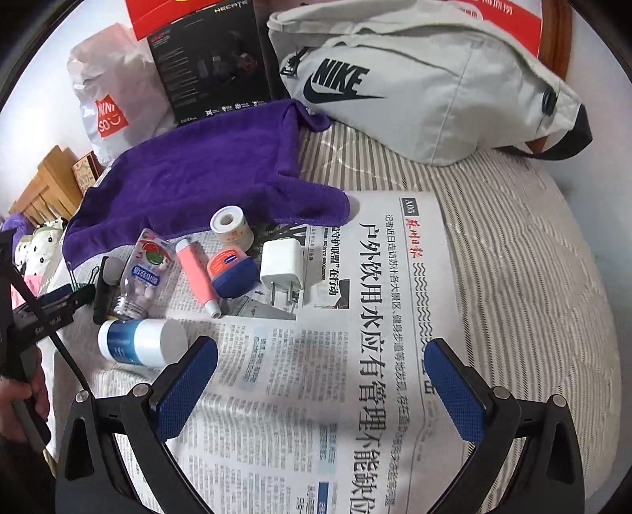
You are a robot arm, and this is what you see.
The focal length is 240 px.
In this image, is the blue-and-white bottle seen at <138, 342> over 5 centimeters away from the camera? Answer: yes
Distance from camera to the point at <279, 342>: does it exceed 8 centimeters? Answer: yes
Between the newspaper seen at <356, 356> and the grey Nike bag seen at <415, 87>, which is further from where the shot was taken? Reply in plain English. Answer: Of the grey Nike bag seen at <415, 87> and the newspaper seen at <356, 356>, the more distant from the viewpoint is the grey Nike bag.
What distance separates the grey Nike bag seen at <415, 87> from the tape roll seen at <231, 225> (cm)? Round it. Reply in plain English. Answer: The Euclidean distance from the grey Nike bag seen at <415, 87> to the tape roll seen at <231, 225> measures 21 centimeters.
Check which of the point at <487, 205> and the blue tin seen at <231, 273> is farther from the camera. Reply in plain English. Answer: Of the point at <487, 205> and the blue tin seen at <231, 273>, the one with the larger depth is the point at <487, 205>.
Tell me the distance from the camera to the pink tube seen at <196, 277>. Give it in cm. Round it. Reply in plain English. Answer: The distance from the camera to the pink tube seen at <196, 277> is 17 centimeters.
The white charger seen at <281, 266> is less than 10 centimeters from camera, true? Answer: no
